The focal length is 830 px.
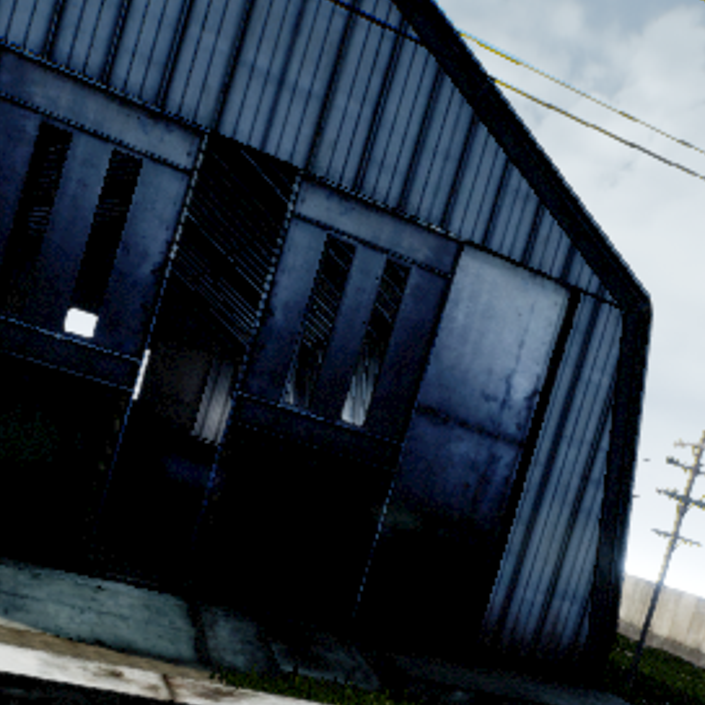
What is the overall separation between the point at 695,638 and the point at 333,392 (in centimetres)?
3438

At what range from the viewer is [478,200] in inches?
891

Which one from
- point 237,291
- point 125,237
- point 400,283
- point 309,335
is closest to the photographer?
point 125,237

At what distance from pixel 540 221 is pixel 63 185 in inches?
480

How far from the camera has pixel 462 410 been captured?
22.3 metres

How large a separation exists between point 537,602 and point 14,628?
14402mm

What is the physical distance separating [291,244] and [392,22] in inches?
236

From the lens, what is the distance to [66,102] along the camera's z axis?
61.7ft

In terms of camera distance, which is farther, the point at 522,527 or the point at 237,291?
the point at 237,291

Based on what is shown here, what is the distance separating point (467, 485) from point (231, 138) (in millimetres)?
10513

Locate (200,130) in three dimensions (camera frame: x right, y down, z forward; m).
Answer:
(-3.50, -4.86, 19.87)

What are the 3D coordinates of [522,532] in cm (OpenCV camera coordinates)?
(470, 510, 2284)

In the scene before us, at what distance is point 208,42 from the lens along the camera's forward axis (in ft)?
66.3

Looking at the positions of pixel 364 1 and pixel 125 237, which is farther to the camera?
pixel 364 1

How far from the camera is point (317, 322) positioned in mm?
46505

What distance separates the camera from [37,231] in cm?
5707

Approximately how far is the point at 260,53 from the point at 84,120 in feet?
14.6

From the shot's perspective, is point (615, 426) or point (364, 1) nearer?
point (364, 1)

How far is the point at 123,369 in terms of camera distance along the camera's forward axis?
1892 centimetres

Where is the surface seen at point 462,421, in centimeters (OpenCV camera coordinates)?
(289, 195, 2224)

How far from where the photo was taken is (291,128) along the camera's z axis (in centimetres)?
2083

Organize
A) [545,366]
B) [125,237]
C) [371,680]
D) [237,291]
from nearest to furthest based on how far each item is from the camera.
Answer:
1. [371,680]
2. [125,237]
3. [545,366]
4. [237,291]

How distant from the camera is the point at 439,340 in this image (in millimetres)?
22080
